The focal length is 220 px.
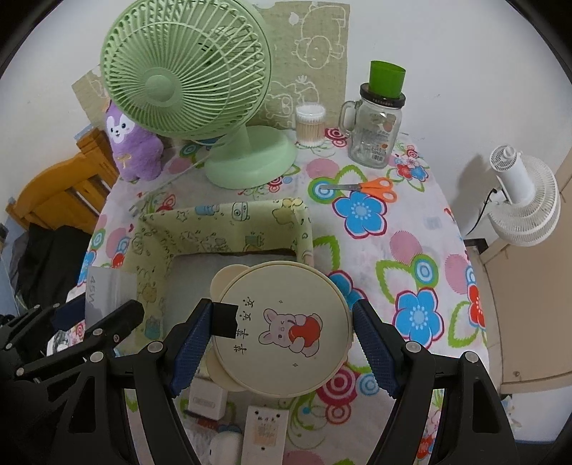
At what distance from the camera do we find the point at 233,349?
0.099m

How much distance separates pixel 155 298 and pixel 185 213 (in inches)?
4.49

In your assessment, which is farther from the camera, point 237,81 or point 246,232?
point 246,232

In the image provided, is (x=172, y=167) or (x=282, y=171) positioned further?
(x=172, y=167)

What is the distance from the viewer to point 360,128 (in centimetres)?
29.8

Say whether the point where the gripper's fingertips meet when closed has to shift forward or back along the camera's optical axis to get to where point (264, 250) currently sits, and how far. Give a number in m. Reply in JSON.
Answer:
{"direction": "forward", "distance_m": 0.137}

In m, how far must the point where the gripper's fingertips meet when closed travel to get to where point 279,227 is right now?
0.112

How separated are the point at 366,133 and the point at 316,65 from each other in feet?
0.566

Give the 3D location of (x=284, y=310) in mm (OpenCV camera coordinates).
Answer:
(0, 33, 108)

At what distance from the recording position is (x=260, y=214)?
0.695 feet

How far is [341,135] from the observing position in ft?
1.342

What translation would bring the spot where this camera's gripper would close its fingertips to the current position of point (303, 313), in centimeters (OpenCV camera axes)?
(0.9, -0.2, -2.2)

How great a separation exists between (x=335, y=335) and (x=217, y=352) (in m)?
0.060

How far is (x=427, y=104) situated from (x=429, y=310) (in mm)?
442

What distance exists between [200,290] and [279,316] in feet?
0.628

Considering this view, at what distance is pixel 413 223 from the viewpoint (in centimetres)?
29.5

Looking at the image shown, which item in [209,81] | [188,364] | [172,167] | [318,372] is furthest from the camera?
[172,167]

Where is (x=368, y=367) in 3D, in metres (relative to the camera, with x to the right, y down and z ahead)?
(0.096, 0.140, 0.211)

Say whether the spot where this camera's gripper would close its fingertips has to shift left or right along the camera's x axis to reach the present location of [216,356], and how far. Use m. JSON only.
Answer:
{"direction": "left", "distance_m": 0.036}

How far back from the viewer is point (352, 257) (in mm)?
279

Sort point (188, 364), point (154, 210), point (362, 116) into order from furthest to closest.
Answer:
point (154, 210)
point (362, 116)
point (188, 364)

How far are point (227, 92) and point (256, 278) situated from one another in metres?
0.180

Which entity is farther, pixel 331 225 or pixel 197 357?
pixel 331 225

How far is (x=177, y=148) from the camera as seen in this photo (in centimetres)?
44.0

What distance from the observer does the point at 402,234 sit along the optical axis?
0.288 metres

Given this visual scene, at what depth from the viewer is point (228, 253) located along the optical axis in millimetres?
285

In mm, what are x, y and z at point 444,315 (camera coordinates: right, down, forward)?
(213, 94, 226)
